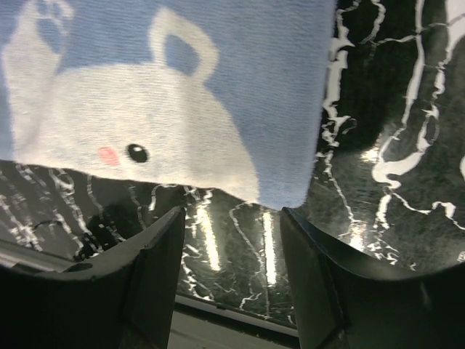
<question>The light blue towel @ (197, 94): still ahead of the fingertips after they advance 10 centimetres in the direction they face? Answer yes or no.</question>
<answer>no</answer>
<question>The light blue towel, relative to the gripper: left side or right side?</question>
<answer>Pretty sure it's left.</answer>
